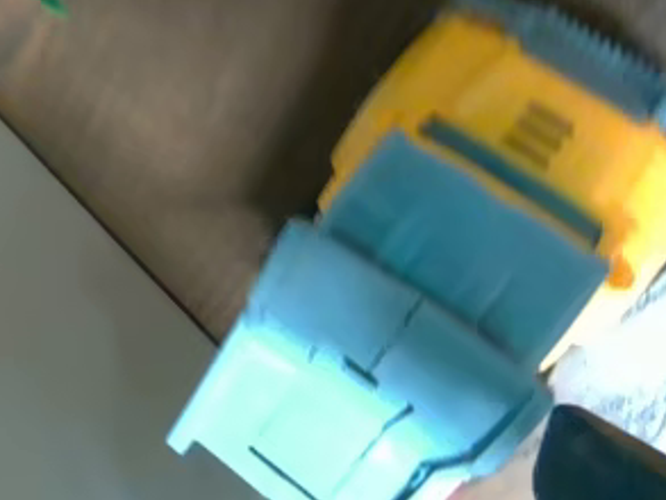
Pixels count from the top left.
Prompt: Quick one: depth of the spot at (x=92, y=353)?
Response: Looks like 0.19m.

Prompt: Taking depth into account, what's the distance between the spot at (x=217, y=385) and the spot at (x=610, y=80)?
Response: Roughly 0.09m.

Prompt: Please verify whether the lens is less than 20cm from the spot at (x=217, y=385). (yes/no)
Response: Yes.

